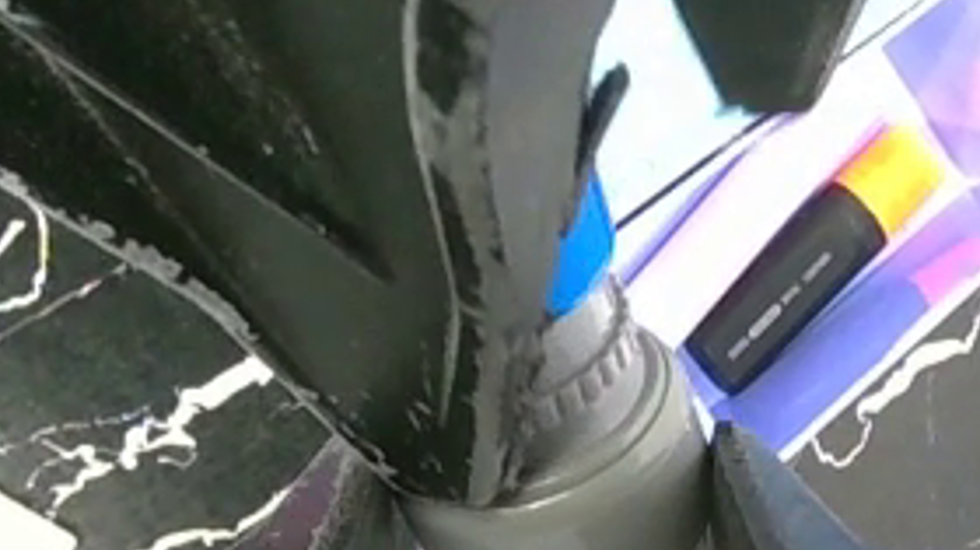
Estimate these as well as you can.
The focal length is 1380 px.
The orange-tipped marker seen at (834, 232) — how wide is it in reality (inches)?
About 1.1 in
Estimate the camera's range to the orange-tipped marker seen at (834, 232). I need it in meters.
About 0.430 m
